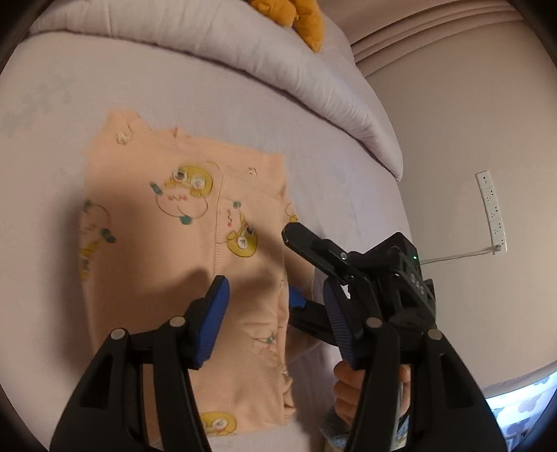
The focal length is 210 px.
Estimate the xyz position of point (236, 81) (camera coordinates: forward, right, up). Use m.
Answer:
(0.245, -0.062, 0.207)

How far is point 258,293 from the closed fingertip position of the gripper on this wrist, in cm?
4.4

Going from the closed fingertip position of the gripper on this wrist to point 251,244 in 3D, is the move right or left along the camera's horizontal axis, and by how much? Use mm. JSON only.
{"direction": "left", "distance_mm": 24}

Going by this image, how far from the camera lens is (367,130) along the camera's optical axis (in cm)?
44.4

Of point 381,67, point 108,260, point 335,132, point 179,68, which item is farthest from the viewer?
point 381,67

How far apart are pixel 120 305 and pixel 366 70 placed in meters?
1.613

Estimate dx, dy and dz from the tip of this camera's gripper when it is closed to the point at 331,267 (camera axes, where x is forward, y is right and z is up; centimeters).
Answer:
(2.3, 3.8, 0.5)

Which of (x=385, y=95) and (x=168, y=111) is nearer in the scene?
(x=168, y=111)

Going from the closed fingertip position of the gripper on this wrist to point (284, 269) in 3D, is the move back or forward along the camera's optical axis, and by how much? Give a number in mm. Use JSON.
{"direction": "forward", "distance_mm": 60}

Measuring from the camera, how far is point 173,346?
0.200ft

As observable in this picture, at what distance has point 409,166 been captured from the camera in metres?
1.008

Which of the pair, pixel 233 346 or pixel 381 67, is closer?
pixel 233 346

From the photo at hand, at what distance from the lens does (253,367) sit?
0.138 metres

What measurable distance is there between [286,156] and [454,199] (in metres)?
1.057

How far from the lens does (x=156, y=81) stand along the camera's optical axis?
161 mm

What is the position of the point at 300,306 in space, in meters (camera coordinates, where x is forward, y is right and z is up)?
(0.183, 0.018, -0.070)

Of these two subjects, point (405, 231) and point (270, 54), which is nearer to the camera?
point (270, 54)

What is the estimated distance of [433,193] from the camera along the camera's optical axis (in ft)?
3.016

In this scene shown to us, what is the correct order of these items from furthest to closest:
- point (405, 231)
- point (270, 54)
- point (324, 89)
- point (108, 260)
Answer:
1. point (405, 231)
2. point (324, 89)
3. point (270, 54)
4. point (108, 260)

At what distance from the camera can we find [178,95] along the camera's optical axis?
17.8 centimetres

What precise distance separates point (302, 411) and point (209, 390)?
0.144m

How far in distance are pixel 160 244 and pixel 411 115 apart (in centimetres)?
136.2

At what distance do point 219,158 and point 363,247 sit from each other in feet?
0.957

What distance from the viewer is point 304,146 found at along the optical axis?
31.7 cm

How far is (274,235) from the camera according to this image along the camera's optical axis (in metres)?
0.200

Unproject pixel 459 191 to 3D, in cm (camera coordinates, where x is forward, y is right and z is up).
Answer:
(81.1, 92.8, 19.2)

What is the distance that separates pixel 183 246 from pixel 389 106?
1.404 metres
